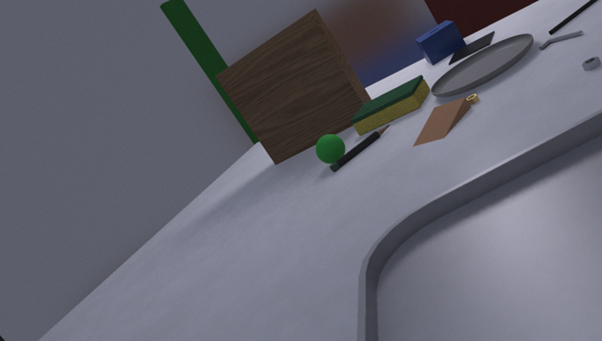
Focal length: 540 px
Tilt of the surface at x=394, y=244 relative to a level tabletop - 90 degrees
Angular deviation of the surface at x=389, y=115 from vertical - 0 degrees
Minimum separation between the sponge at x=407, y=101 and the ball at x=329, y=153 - 5 cm
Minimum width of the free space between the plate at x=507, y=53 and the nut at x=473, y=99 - 3 cm
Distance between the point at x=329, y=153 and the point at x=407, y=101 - 13 cm
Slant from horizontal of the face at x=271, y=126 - 90 degrees
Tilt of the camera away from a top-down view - 77 degrees
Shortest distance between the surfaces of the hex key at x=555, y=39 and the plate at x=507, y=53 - 1 cm
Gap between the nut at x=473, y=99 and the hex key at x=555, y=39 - 10 cm
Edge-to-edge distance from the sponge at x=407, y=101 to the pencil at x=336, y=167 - 3 cm
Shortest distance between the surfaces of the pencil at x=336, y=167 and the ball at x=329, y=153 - 1 cm
